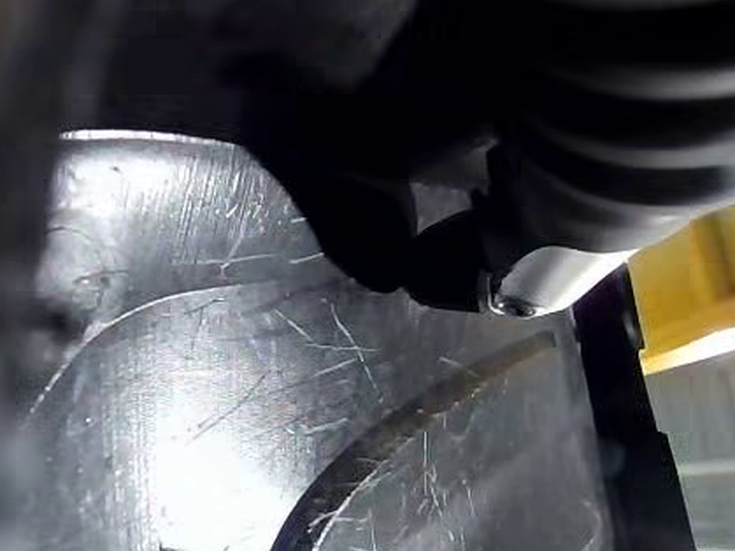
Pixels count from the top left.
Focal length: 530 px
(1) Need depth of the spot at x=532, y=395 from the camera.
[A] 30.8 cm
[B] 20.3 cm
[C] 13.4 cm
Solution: C
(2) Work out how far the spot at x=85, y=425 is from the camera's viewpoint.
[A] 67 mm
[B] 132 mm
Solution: A
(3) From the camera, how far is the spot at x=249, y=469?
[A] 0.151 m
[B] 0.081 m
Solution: B
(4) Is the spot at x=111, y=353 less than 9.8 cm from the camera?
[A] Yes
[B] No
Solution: A
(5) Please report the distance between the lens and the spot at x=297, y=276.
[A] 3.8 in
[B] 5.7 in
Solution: A
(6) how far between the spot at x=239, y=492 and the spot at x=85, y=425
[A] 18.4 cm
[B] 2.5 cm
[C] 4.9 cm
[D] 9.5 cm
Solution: B
